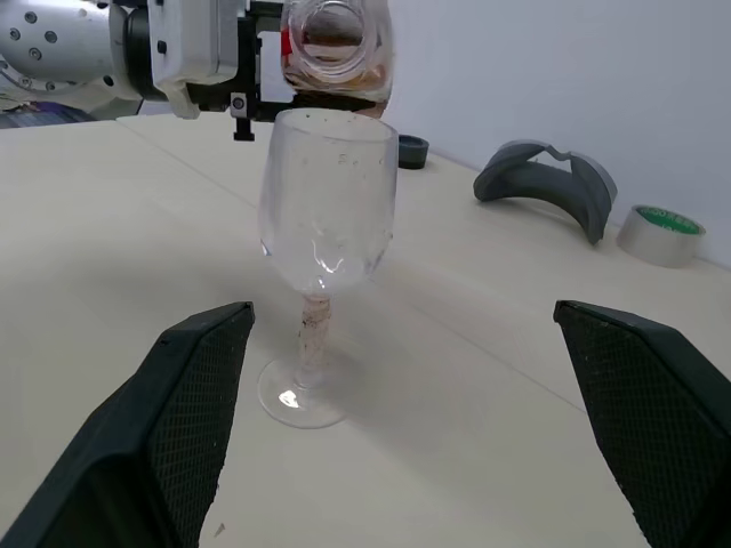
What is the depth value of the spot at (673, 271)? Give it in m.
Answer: 0.520 m
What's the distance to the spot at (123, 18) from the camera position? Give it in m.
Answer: 0.235 m
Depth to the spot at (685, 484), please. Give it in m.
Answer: 0.063 m
